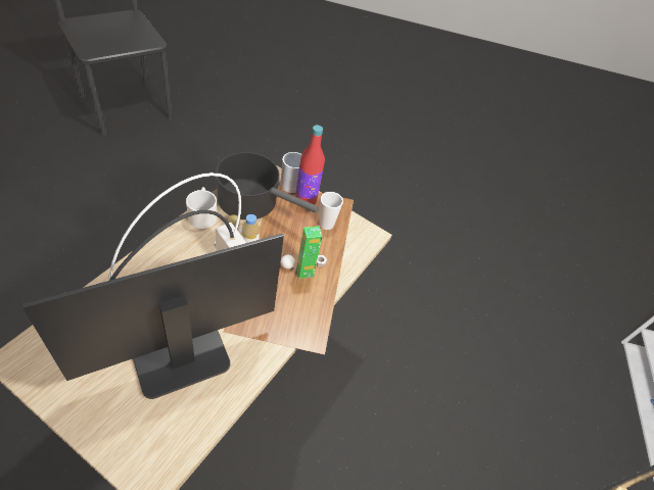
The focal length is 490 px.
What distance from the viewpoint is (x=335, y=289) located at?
1.47 m

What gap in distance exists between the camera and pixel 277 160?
280.9 cm

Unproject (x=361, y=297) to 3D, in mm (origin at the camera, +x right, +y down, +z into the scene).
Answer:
(160, 246, 2297)

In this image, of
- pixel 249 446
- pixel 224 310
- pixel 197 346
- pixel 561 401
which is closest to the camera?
pixel 224 310

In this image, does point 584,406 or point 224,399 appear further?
point 584,406

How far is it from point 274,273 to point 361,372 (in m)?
1.05

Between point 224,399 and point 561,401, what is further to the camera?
point 561,401

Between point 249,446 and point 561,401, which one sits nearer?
point 249,446

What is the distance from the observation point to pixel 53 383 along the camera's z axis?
1175 mm

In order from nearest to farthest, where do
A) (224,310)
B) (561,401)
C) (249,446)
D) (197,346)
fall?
(224,310) → (197,346) → (249,446) → (561,401)

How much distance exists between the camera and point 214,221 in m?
1.55

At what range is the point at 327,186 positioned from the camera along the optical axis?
273.8 centimetres

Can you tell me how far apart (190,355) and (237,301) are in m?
0.19

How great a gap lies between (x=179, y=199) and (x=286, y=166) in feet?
3.57

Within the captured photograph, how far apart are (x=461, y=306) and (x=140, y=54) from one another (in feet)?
6.67

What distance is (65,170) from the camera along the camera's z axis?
2518mm

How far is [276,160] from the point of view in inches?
110.55

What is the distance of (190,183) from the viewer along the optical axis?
2595 millimetres

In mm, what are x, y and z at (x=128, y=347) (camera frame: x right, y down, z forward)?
(-450, 233, 1116)

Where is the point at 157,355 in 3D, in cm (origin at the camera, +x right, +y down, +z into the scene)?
(-42.8, 28.1, 124.7)

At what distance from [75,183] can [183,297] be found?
1765mm

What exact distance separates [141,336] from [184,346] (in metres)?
0.11

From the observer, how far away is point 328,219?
1.57 meters
